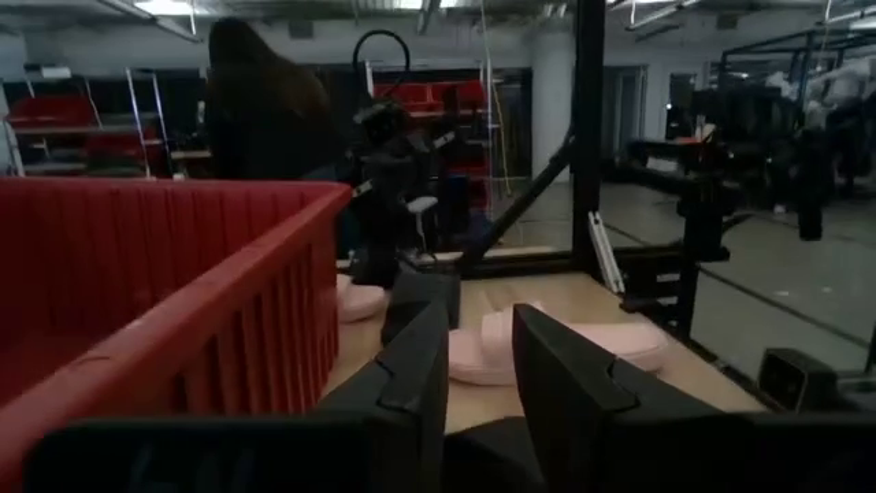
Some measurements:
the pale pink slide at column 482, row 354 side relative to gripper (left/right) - right
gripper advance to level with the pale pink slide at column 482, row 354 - 348 millimeters
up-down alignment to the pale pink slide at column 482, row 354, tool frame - down by 233 millimeters
